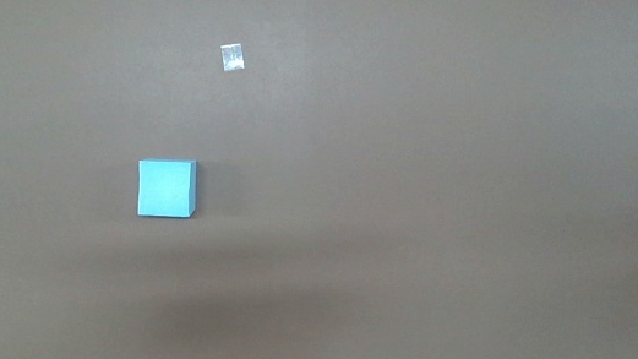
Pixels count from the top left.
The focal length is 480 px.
[request] How wide is the blue block near column 168, row 180, for grasping purposes?
A. 31 mm
B. 64 mm
C. 132 mm
[reply] B. 64 mm
[request] Tell me how far into the scene the blue block near column 168, row 180 sits, measured from the camera.
A. 999 mm
B. 539 mm
[reply] B. 539 mm
